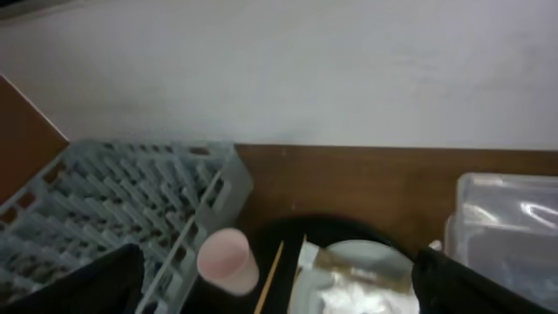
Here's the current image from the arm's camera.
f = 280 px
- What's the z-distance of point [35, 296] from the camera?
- approximately 6 centimeters
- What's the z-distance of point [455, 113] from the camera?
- approximately 47 centimeters
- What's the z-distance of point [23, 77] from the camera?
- approximately 77 centimeters
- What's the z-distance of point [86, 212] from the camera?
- approximately 63 centimeters
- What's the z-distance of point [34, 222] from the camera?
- approximately 63 centimeters
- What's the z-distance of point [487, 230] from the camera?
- approximately 40 centimeters
